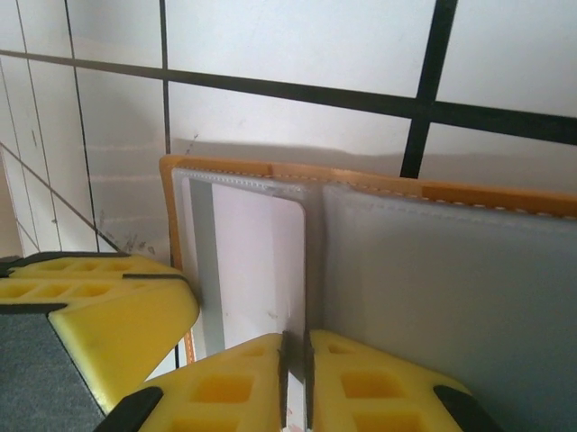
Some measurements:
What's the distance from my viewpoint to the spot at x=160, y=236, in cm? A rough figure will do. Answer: roughly 16 centimeters
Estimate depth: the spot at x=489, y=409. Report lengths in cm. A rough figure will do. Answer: roughly 6 centimeters
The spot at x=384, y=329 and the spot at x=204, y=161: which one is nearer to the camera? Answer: the spot at x=384, y=329
